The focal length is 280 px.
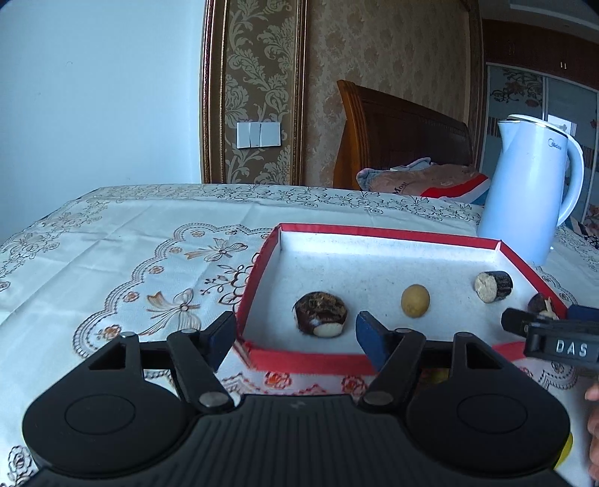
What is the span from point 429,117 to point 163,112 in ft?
5.298

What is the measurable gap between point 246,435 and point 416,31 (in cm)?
209.2

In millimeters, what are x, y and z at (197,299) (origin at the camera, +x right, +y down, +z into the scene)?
(-93, 47, 251)

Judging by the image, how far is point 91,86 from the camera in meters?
0.587

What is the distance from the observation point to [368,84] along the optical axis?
122.1 cm

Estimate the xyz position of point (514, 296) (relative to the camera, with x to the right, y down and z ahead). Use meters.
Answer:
(0.264, 0.056, 0.260)

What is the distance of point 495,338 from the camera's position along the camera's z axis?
0.671 feet

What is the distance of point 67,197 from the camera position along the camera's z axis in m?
0.703

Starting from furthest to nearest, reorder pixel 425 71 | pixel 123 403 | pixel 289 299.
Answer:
pixel 425 71, pixel 289 299, pixel 123 403

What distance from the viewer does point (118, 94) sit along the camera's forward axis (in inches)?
25.27

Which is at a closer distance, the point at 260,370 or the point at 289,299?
the point at 260,370

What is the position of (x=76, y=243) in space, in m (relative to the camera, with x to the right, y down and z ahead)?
(-0.341, -0.009, 0.337)

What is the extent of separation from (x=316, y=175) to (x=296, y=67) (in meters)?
0.484

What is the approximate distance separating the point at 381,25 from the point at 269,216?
1.437 meters

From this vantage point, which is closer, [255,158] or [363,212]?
[363,212]

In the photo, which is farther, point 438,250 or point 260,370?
point 438,250

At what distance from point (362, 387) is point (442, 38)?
247.1cm

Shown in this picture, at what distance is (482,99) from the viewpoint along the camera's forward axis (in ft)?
7.724

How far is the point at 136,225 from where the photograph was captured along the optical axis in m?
0.401

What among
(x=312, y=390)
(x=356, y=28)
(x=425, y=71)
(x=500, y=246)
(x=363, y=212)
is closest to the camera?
(x=312, y=390)

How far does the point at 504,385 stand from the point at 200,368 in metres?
0.086

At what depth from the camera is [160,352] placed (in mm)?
86

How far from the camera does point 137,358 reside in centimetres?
7.4
